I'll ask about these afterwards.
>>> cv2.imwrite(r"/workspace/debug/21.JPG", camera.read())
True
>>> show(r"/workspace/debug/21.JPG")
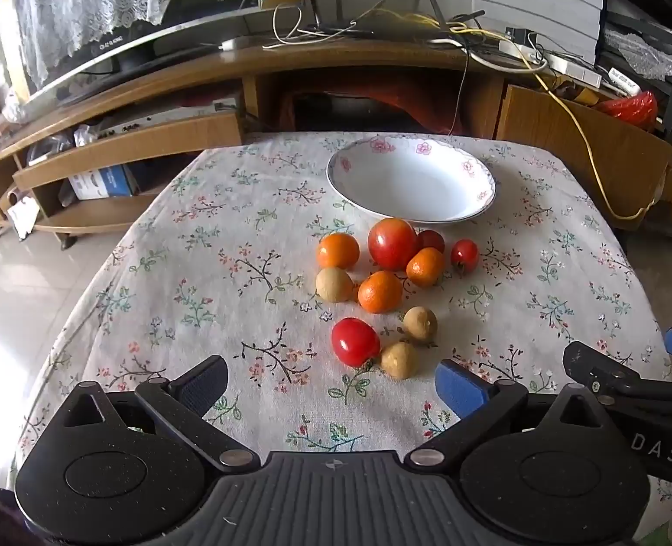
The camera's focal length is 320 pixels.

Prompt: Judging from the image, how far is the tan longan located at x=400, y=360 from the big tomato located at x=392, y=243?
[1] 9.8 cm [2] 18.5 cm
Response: 1

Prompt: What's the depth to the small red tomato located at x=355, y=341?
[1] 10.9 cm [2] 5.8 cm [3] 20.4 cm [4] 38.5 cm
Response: 3

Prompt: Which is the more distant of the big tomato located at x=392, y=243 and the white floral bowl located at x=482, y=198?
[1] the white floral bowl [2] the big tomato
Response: 1

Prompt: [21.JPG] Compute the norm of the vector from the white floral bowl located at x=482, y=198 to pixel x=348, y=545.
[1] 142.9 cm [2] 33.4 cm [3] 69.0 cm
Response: 2

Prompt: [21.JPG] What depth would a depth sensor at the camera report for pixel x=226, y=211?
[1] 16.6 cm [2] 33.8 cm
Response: 2

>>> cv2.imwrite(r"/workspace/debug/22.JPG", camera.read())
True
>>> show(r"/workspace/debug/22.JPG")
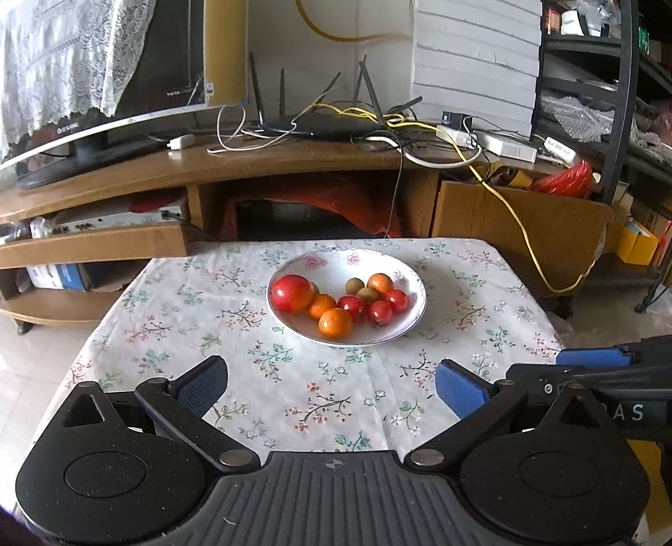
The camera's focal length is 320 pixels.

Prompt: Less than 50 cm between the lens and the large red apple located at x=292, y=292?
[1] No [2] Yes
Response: 2

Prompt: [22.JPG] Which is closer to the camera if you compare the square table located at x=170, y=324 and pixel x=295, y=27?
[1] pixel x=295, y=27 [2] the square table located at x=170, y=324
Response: 2

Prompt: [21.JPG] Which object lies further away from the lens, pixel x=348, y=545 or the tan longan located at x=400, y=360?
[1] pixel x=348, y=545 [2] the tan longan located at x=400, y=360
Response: 2

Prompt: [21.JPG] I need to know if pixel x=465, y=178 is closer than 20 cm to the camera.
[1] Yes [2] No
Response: 2

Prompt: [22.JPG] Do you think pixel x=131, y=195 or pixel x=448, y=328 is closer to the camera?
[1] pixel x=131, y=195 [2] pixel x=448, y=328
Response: 2

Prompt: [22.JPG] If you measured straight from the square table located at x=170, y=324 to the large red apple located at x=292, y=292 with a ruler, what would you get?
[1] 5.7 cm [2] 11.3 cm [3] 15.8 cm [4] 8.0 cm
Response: 3

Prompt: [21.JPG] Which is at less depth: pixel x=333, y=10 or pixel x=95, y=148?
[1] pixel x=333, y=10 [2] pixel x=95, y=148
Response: 2

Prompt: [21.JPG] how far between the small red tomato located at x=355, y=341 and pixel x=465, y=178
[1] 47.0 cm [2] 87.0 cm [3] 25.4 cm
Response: 3

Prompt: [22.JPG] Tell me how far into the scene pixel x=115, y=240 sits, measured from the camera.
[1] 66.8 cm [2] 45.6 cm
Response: 2

